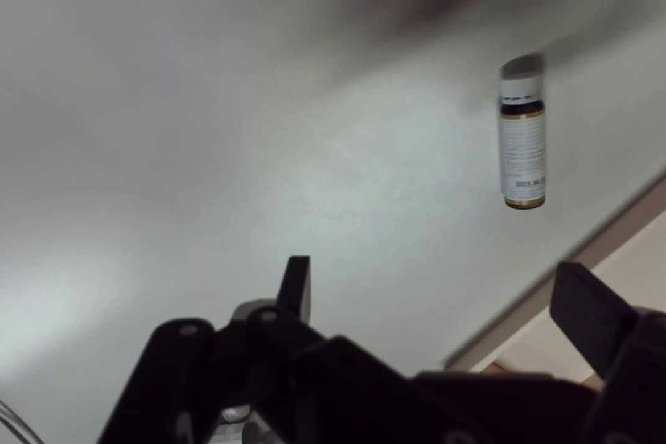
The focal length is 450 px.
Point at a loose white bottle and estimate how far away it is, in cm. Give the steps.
Position in the image: (522, 158)
Endpoints: (520, 57), (524, 209)
Apparent size = sqrt((524 - 520)^2 + (209 - 57)^2) = 152 px
Actual size: about 9.0 cm
Distance from the camera = focal length * actual size / apparent size = 450 * 9.0 / 152 = 26.6 cm
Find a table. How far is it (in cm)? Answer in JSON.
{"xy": [198, 122], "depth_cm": 30.2}
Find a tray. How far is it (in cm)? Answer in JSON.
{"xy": [650, 210], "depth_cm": 27.8}
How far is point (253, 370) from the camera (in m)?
0.115
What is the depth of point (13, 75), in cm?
30.2
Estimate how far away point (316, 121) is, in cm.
29.3
